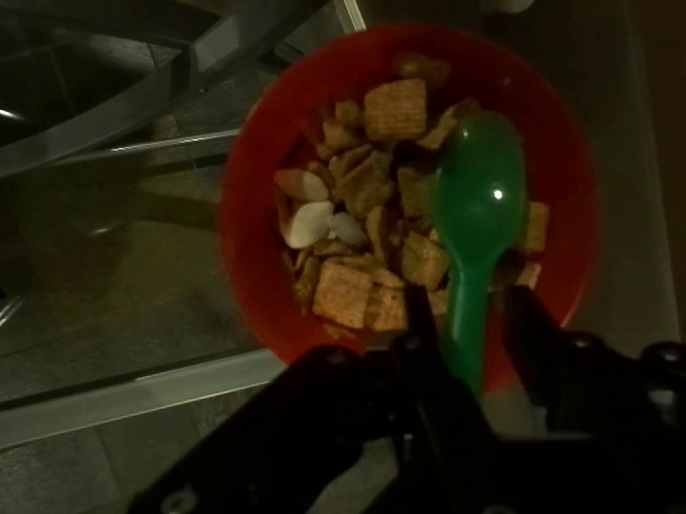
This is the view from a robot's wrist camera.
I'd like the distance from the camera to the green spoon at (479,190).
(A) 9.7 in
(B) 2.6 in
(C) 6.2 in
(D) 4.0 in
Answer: C
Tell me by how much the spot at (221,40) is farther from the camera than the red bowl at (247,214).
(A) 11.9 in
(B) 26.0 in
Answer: A
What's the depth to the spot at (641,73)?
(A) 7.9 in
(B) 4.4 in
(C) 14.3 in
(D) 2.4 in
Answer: A
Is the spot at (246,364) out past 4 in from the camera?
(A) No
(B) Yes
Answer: B
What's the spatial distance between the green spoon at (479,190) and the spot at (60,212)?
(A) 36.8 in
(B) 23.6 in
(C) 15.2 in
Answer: A
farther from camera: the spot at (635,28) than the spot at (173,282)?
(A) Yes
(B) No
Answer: B
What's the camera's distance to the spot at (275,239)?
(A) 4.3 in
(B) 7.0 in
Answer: B
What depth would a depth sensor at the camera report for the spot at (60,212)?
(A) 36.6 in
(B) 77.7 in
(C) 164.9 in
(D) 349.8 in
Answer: A
